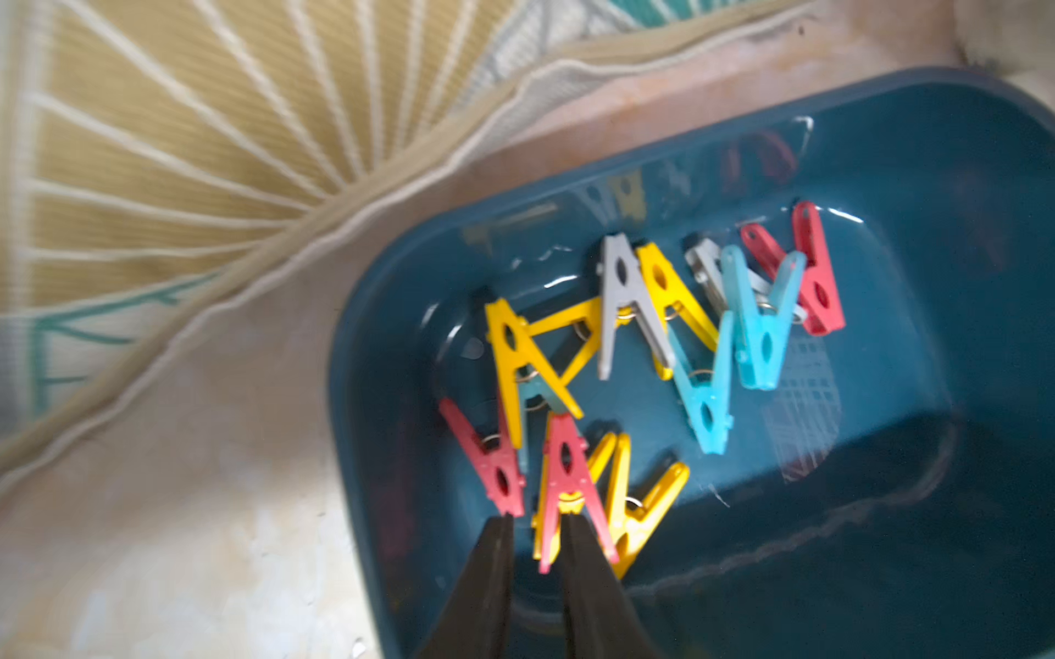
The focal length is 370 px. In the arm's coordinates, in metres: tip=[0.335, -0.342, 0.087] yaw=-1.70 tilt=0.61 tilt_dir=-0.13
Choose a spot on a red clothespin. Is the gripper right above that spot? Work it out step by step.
Red clothespin: at (565, 484)
Spot straight below the gripper: (532, 473)
Gap right in the image: about 0.013 m
Gap up in the image: about 0.000 m
Image right, in the arm's axes = (cos(yaw), sin(yaw)) = (cos(-1.70), sin(-1.70)) = (-0.129, -0.992)
Image up, in the arm's axes = (-sin(yaw), cos(yaw)) = (0.992, -0.129)
Move = gap right * image right + gap up * image up = 0.013 * (-0.129, -0.992) + 0.000 * (0.992, -0.129) = (-0.002, -0.013) m
Goal = tip + move = (0.335, -0.342) + (-0.002, -0.013) = (0.333, -0.355) m
Length of the move = sqrt((-0.002)^2 + (-0.013)^2) = 0.013 m
Lined up (within 0.02 m)? 0.013 < 0.02, so yes
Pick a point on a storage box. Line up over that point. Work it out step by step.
Storage box: at (855, 512)
Spot straight below the gripper: (532, 473)
Gap right in the image: about 0.141 m
Gap up in the image: about -0.018 m
Image right, in the arm's axes = (cos(yaw), sin(yaw)) = (cos(-1.70), sin(-1.70)) = (-0.129, -0.992)
Image up, in the arm's axes = (-sin(yaw), cos(yaw)) = (0.992, -0.129)
Move = gap right * image right + gap up * image up = 0.141 * (-0.129, -0.992) + (-0.018) * (0.992, -0.129) = (-0.036, -0.138) m
Goal = tip + move = (0.335, -0.342) + (-0.036, -0.138) = (0.299, -0.480) m
Length of the move = sqrt((-0.036)^2 + (-0.138)^2) = 0.143 m
Lined up to begin with (within 0.02 m)? 0.143 >= 0.02, so no
